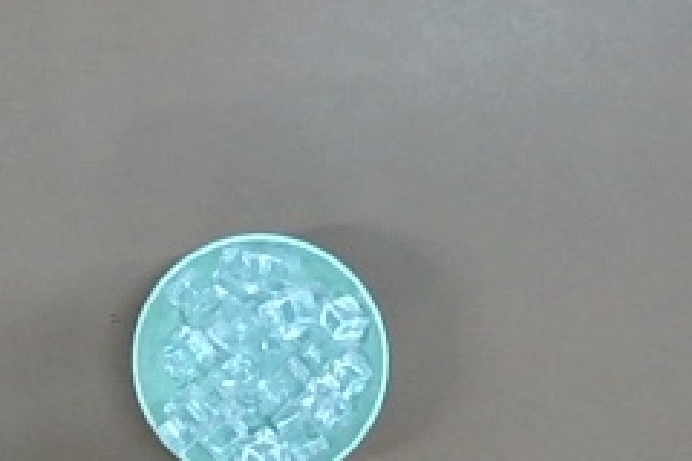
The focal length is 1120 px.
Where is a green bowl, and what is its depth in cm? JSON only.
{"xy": [151, 370], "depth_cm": 60.0}
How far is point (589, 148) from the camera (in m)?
0.62
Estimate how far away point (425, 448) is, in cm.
63.5
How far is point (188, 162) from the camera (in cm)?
62.7
